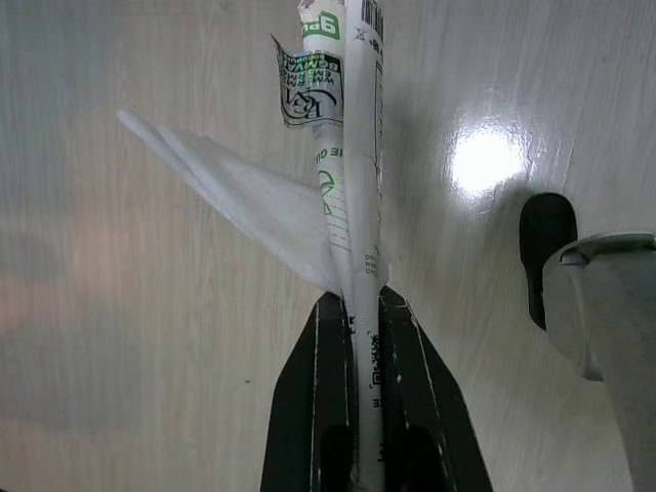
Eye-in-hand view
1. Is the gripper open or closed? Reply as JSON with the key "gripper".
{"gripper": "closed"}
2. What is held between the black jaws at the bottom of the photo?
a thin white printed wrapper
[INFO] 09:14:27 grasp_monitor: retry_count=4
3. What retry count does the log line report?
4
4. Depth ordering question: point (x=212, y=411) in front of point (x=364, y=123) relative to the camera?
No
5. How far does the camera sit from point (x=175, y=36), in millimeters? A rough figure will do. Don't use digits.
Six hundred eight millimetres
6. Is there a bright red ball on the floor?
No, there is no red ball on the floor.
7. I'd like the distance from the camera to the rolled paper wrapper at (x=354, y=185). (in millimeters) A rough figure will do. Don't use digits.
Ninety-six millimetres
